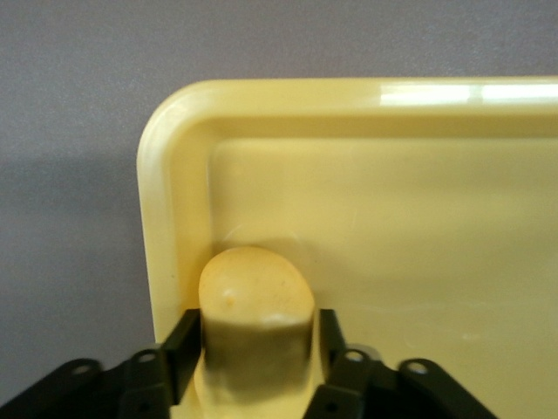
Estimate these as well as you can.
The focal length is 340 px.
The picture puts the spot at (75, 105) at a depth of 7 inches.
The picture puts the potato at pixel (258, 292) at a depth of 6 inches.
The picture puts the spot at (453, 401) at a depth of 4 inches.
The picture puts the spot at (270, 80) at a depth of 6 inches.
